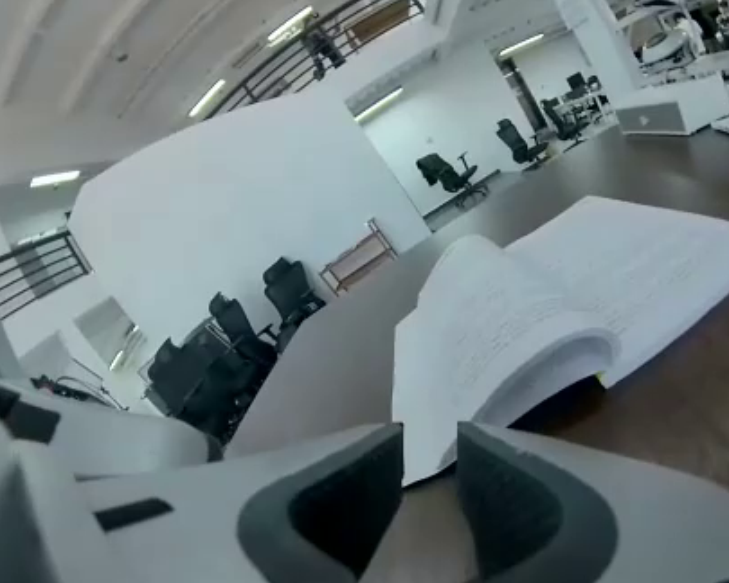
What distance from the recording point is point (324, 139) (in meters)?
2.37

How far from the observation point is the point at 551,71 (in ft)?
11.93

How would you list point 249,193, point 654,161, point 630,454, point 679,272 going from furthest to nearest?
point 249,193 > point 654,161 > point 679,272 > point 630,454

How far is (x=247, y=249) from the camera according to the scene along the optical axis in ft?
8.77

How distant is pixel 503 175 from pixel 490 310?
505.6 cm

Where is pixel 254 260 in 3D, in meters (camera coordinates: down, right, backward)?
(-0.308, -1.094, -2.707)

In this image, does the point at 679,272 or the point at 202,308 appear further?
the point at 202,308

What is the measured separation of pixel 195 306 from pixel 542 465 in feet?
10.90

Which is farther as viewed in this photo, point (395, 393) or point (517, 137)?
point (517, 137)

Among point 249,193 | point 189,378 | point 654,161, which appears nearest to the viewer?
point 654,161

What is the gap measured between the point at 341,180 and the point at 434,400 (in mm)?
2540

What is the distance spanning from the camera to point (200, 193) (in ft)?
8.17

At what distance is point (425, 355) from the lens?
27.8cm

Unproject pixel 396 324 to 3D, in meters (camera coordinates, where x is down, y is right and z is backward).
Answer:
(0.052, 0.049, -0.421)

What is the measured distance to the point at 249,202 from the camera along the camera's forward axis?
2.54 m

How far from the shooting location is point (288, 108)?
2.29 meters

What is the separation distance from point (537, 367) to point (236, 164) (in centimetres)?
291.8

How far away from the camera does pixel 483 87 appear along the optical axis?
384.3cm

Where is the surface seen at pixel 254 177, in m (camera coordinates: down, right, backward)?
(-1.055, -1.056, -2.462)

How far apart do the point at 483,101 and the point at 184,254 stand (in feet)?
16.52

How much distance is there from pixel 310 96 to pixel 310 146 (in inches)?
19.28

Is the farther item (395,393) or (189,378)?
(189,378)

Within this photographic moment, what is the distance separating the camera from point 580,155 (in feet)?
1.60
